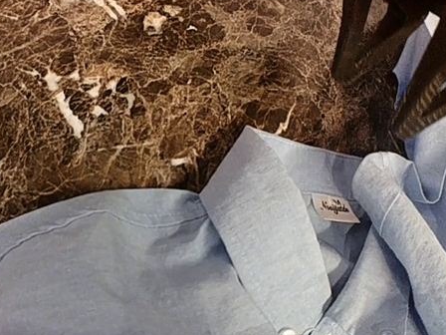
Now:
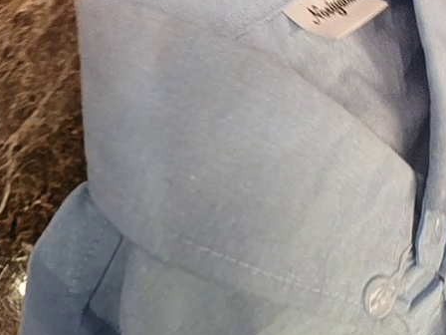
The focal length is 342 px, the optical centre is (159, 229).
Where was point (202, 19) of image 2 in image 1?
out of view
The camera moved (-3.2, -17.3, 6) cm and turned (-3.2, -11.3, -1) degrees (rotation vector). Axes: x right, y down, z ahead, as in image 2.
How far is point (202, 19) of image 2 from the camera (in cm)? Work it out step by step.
In image 1: out of view, so can't triangulate
Depth by eye: about 8.1 cm
